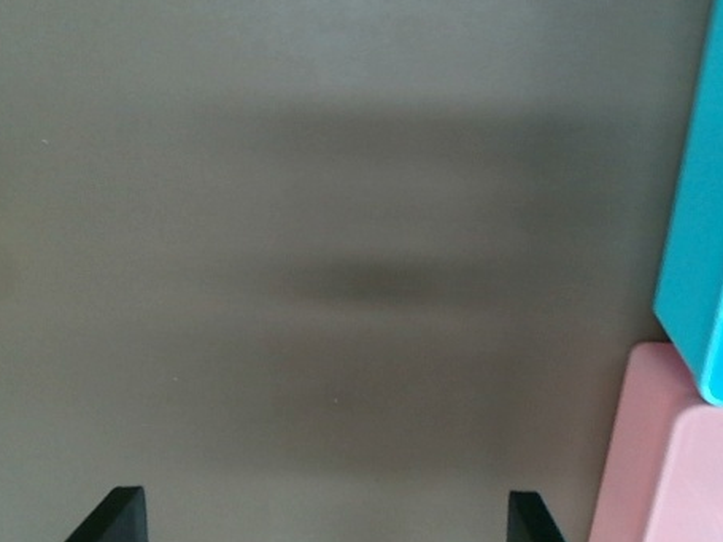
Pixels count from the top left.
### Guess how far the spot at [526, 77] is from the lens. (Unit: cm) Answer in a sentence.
The spot at [526, 77] sits 38.7 centimeters from the camera.

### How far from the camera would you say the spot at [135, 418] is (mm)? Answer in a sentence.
The spot at [135, 418] lies at roughly 495 millimeters from the camera.

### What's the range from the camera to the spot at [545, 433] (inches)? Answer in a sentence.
Measured from the camera, the spot at [545, 433] is 19.0 inches away.

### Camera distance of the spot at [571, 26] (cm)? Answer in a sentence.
Looking through the camera, the spot at [571, 26] is about 37.5 centimeters away.

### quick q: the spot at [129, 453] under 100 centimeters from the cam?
Yep

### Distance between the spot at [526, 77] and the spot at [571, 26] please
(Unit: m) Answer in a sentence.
From the spot at [526, 77] to the spot at [571, 26] it is 0.039 meters.

